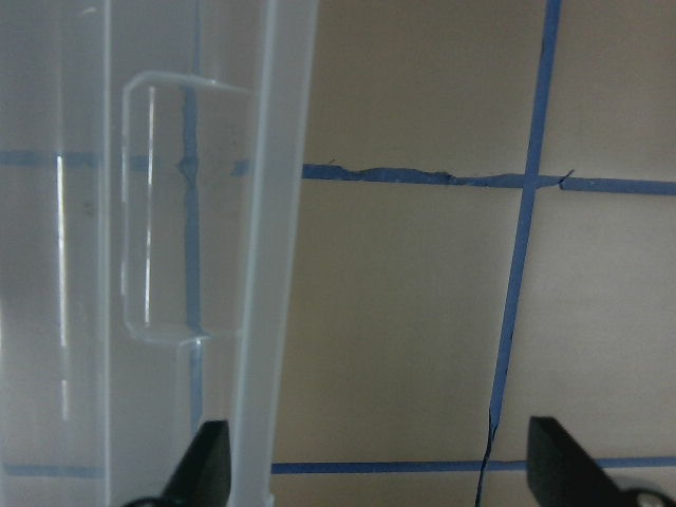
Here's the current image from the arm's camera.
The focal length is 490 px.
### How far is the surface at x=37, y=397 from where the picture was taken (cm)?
about 36.1 centimeters

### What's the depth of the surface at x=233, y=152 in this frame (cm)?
about 32.9 centimeters

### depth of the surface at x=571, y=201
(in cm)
about 35.9 centimeters

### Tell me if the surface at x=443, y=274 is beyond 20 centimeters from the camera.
yes

